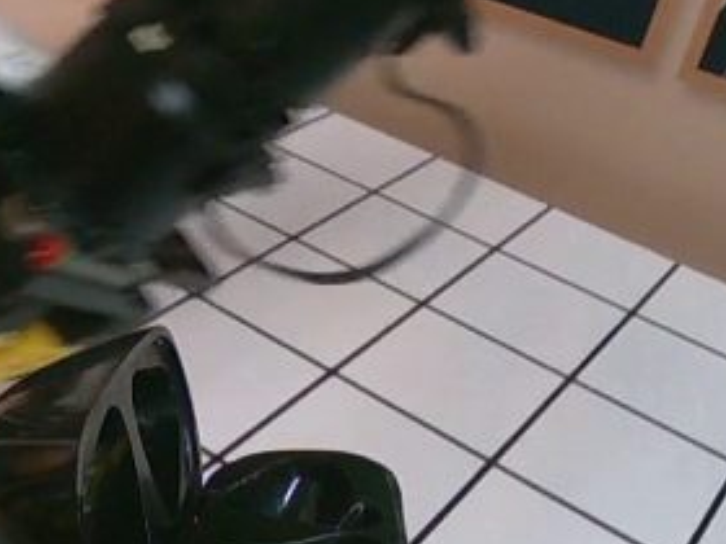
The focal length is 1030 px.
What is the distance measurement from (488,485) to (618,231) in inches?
14.87

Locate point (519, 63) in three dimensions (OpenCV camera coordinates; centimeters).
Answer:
(12.0, -16.2, 83.5)

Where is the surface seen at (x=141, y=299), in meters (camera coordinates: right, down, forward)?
(-0.065, 0.008, 0.295)

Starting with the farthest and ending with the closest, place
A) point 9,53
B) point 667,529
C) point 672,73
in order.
point 672,73, point 667,529, point 9,53

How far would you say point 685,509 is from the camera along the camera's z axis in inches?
20.68

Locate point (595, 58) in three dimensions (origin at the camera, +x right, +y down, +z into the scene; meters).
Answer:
(0.171, -0.159, 0.804)

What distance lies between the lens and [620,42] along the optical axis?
2.594 ft

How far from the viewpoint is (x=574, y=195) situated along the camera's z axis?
845 millimetres

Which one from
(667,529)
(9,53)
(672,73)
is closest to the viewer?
(9,53)

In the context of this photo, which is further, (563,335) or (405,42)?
(563,335)

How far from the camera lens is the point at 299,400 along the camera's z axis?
539mm

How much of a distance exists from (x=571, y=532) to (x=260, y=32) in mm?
329

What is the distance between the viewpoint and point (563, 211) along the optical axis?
0.855 m

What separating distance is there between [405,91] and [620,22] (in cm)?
18.5

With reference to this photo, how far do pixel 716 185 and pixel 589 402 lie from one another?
0.899ft

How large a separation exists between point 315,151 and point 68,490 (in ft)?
2.392

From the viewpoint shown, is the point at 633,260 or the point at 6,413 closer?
the point at 6,413

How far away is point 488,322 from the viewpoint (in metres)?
0.639

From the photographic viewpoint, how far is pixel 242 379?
0.544 metres

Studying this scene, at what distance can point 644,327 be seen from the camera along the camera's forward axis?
0.668m

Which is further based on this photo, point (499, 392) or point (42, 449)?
point (499, 392)

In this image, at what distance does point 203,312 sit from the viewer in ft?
1.933
